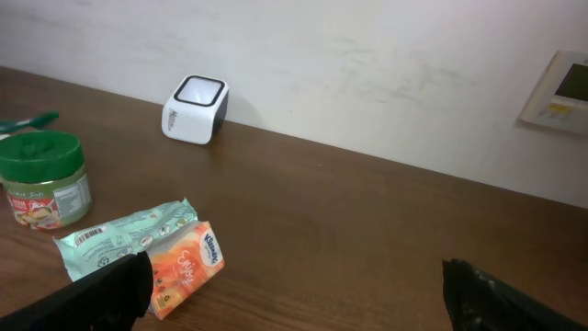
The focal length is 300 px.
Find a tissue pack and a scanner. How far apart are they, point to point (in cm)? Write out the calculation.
Tissue pack: at (184, 262), depth ≈ 25.2 cm
Scanner: at (196, 108), depth ≈ 50.9 cm
Difference in the image plane ≈ 19.2 cm
Depth difference = 50.9 - 25.2 = 25.7 cm
Distance = √(difference in the image plane² + depth difference²) = √(19.2² + 25.7²) = 32.1 cm
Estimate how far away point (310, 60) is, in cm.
57.0
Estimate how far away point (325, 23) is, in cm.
53.7
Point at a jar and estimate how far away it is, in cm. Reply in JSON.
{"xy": [43, 179], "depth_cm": 27.7}
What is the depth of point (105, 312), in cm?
7.7
